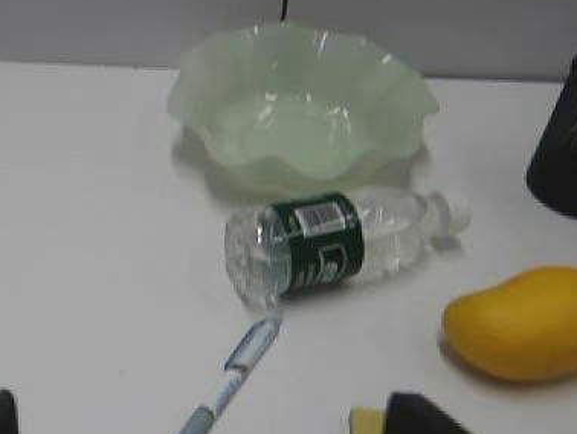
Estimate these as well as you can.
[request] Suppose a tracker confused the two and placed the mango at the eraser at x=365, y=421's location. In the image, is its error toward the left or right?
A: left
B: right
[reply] A
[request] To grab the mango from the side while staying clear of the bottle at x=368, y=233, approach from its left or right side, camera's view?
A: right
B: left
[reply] A
